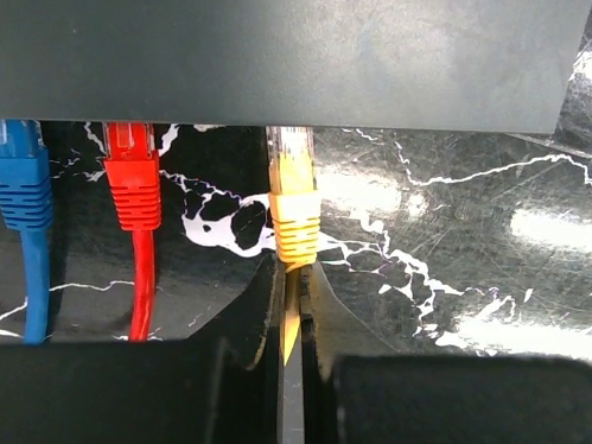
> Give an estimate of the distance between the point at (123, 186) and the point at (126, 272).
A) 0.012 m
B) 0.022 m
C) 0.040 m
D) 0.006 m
C
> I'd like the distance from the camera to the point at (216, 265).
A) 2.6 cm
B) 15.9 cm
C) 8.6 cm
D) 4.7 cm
B
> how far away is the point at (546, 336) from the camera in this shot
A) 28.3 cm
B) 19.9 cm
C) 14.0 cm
B
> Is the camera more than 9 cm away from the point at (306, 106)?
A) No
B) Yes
B
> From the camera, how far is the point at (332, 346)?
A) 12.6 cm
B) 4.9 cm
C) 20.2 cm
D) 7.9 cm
D
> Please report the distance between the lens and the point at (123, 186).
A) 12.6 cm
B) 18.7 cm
A
